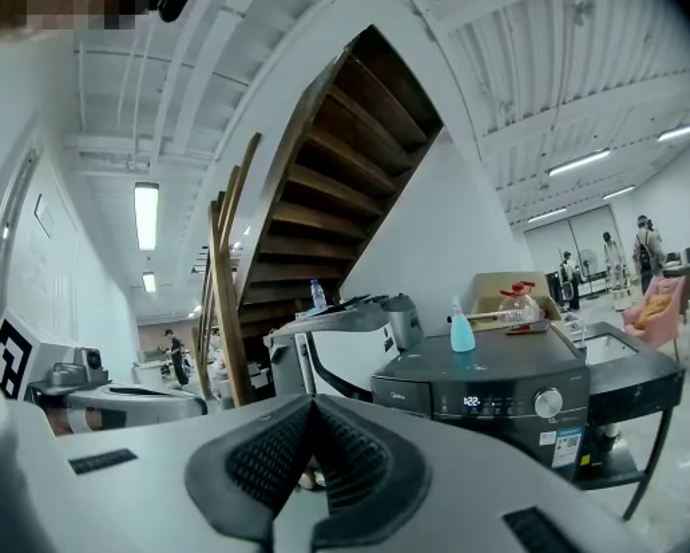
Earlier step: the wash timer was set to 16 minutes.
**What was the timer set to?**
16 minutes

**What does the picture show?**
A wide-angle view from a robot's gripper shows a dark washing machine with bottles on top, a wooden staircase above, and a white-walled room with people or figures in the background.

**Can you measure the surface at (149, 234) to the surface at (232, 162)? No need to be exact.**
1.3 m

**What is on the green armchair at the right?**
The armchair is pink, not green, and it has an orange-yellow cushion on it.

**Which is at a greater distance from the camera, the detergent drawer at pixel (407, 406) or the lit display at pixel (470, 401)?**
the detergent drawer

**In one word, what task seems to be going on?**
Laundry

